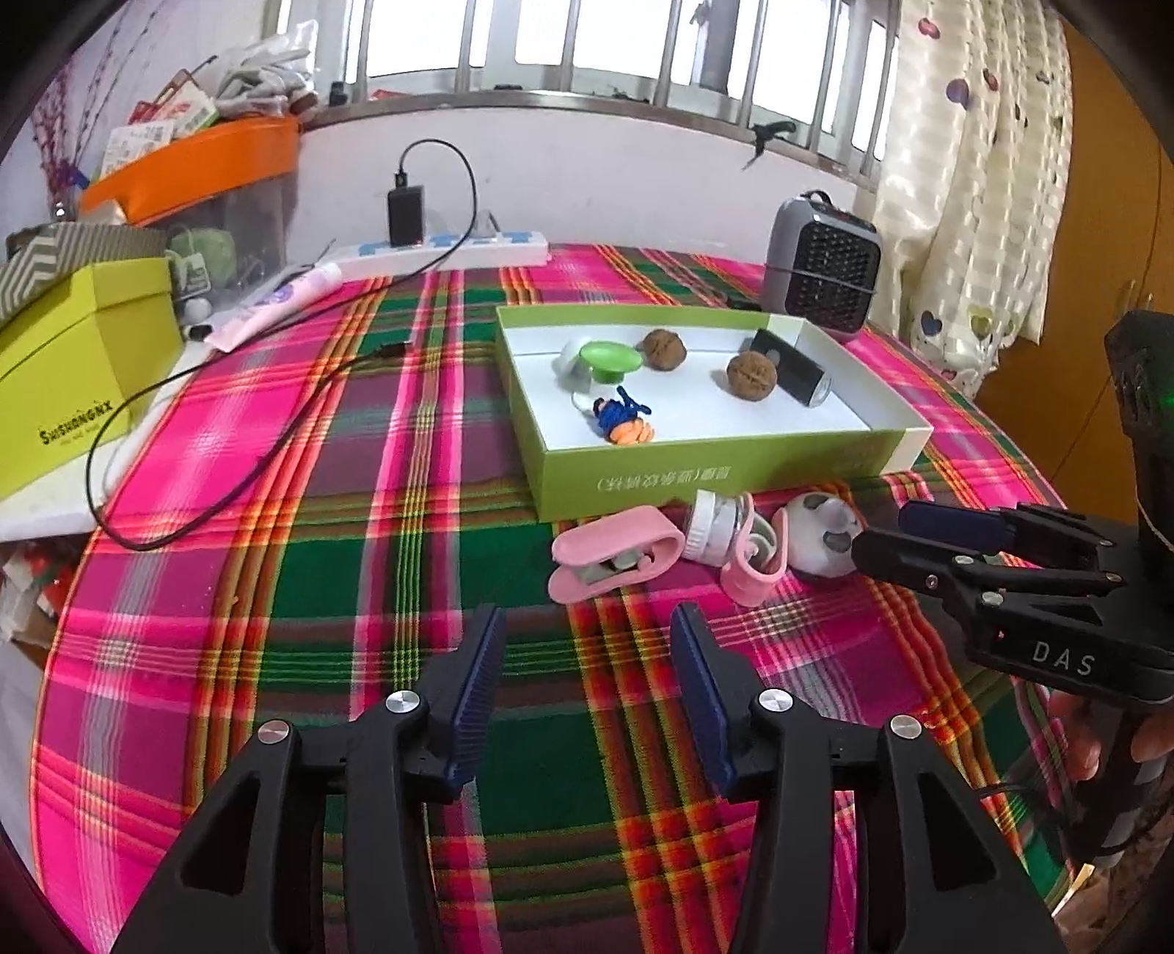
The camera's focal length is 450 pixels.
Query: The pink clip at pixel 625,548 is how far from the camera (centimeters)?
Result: About 14.6 cm from the camera.
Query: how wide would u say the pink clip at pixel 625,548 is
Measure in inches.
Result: Something like 1.0 in.
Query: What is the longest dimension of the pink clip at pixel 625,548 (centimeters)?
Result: Around 4.6 cm, longest side.
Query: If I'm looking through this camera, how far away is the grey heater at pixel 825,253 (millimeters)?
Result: 314 mm.
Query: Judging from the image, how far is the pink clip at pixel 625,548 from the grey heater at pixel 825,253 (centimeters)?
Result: My estimate is 34.7 cm.
